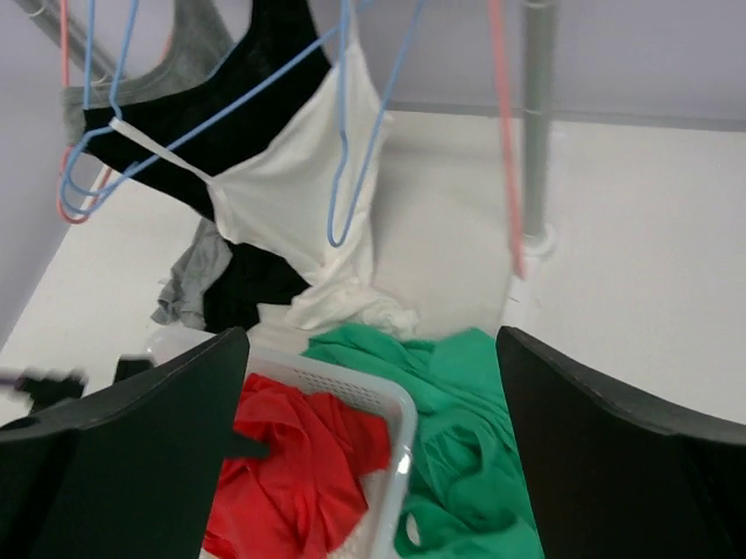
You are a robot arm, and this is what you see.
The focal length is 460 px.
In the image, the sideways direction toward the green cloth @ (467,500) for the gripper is right.
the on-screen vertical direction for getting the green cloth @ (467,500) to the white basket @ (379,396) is up
